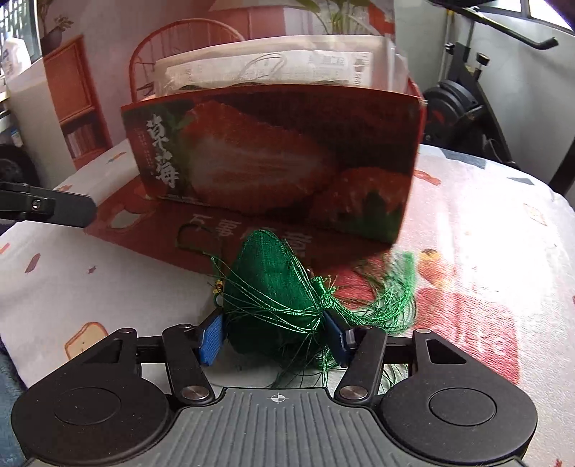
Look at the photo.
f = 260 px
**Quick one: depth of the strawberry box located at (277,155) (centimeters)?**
21.4

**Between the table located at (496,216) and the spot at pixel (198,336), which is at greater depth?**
table located at (496,216)

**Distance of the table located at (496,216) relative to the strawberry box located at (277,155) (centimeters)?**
27.7

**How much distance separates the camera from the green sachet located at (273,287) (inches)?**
5.2

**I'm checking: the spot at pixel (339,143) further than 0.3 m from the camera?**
No.

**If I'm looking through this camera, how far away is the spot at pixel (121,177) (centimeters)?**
40.9

